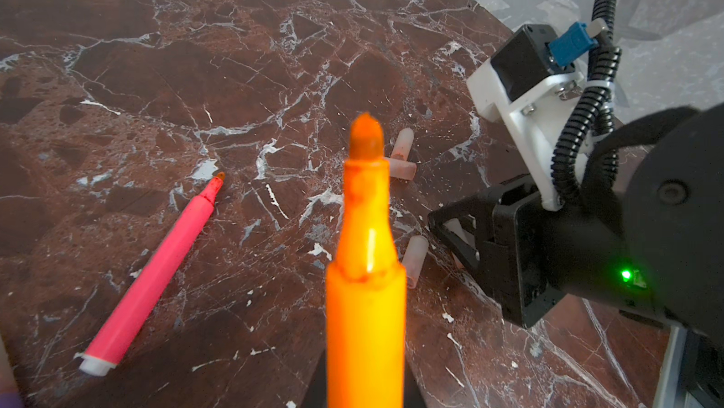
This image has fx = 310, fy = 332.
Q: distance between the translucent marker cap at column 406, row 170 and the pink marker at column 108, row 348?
roughly 22.3 cm
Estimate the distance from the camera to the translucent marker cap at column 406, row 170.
roughly 27.6 cm
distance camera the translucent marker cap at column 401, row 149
roughly 28.3 cm
